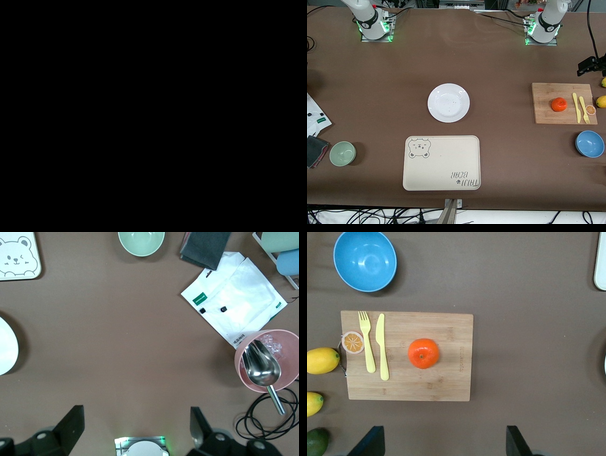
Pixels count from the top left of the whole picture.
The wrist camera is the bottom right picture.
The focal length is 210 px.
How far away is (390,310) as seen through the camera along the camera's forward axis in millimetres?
529

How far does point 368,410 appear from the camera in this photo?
57.3 cm

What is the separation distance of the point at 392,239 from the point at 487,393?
464mm

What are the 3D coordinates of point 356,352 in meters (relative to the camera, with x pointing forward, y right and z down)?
(0.527, -0.255, 0.023)

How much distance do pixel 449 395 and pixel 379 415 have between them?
8.28 inches

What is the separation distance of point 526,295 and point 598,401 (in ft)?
1.245

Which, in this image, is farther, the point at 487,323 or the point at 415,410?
the point at 415,410

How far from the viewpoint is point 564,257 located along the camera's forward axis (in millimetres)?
520

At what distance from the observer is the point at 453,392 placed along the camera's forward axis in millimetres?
556

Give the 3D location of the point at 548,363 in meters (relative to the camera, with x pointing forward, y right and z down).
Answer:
(0.566, 0.254, 0.055)

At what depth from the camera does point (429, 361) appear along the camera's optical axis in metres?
0.486

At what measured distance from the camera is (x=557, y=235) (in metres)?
0.511

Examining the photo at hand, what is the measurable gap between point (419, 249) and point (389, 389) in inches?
14.33

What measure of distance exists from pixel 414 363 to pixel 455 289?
0.209m

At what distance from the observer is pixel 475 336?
54.7cm

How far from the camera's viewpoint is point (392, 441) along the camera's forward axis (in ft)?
1.942

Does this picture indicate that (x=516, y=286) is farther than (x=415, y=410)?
No

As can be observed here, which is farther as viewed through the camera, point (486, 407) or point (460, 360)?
point (486, 407)

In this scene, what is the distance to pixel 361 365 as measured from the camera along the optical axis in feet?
1.759

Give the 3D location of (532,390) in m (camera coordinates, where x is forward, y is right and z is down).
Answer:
(0.578, 0.215, 0.132)

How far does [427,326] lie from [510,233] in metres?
0.303
